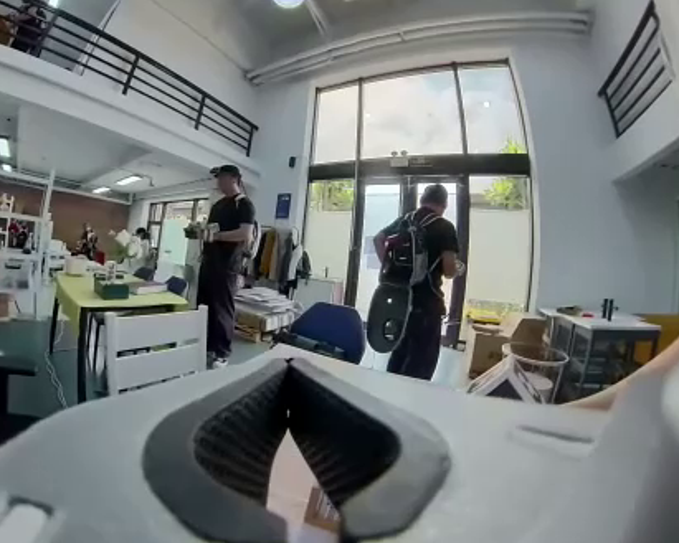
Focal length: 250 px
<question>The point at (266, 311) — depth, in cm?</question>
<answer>Its depth is about 302 cm.</answer>
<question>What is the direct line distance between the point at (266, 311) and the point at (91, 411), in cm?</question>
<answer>Just about 275 cm.</answer>
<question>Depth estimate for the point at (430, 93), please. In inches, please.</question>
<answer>Around 138 in.</answer>
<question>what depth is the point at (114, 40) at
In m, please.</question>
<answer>Depth: 1.51 m.</answer>
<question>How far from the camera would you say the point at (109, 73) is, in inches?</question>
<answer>Roughly 67 in from the viewpoint.</answer>
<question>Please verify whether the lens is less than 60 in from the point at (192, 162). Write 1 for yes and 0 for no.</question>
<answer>0</answer>
